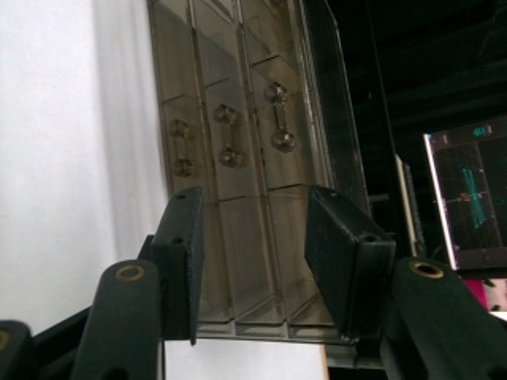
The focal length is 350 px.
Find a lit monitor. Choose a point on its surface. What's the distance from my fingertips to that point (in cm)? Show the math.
Where the fingertips would meet: at (253, 210), depth ~ 11.2 cm
Lit monitor: at (488, 190), depth ~ 136.2 cm
Forward = object depth - fingertip depth = 136.2 - 11.2 = 125.0 cm
Right of the fingertips ~ 103.9 cm
Down from the fingertips ~ -0.2 cm
Total distance = sqrt(forward**2 + right**2 + down**2) = sqrt(125.0**2 + 103.9**2 + (-0.2)**2) = 162.5 cm
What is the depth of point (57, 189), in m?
0.160
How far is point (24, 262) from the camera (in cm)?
14.1
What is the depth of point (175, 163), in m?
0.215
